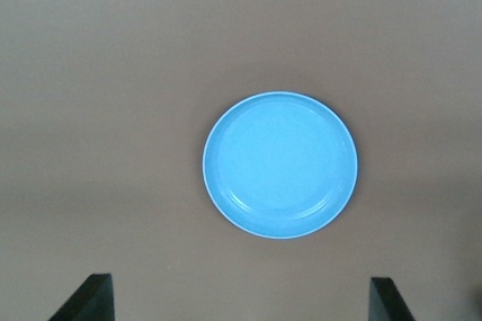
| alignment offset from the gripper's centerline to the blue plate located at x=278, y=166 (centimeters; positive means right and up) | 2.1, -3.8 |
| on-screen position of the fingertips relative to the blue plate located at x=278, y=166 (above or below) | below |
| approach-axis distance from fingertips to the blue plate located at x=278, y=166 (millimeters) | 417 |
